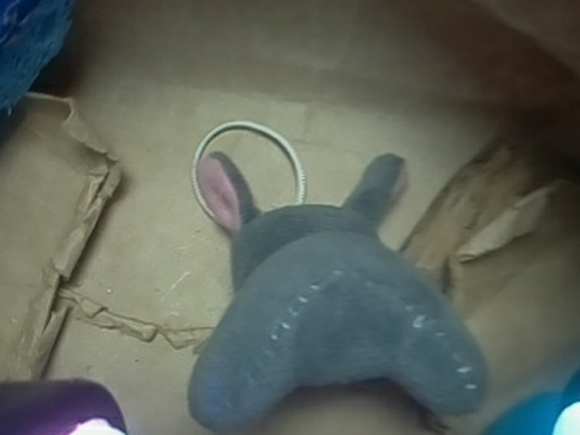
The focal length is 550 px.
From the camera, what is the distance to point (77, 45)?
0.16 meters

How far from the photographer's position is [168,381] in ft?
0.47

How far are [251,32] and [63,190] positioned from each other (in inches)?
2.72

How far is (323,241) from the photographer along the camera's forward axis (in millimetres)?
117

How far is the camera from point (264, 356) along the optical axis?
101mm

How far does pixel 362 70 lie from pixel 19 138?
0.328 feet

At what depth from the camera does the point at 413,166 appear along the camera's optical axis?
0.16 metres

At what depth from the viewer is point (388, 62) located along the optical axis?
0.525ft

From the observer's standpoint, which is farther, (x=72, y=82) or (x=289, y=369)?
(x=72, y=82)

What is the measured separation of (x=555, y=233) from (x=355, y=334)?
8.2cm

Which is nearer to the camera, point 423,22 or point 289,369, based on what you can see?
point 289,369

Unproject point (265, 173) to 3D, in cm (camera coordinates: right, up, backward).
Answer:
(-0.7, 1.3, -15.9)

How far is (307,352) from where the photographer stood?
0.338 ft

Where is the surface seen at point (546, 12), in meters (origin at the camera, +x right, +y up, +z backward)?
(0.054, 0.043, -0.111)

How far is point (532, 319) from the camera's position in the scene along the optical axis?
0.15m

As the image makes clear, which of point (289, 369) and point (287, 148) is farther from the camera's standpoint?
point (287, 148)

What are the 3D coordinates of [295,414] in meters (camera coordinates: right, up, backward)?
(0.001, -0.052, -0.143)

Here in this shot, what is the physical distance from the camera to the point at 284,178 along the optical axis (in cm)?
15.9

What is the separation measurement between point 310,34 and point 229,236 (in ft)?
0.21

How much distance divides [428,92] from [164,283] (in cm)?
9.5

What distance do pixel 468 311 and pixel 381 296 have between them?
0.05 metres
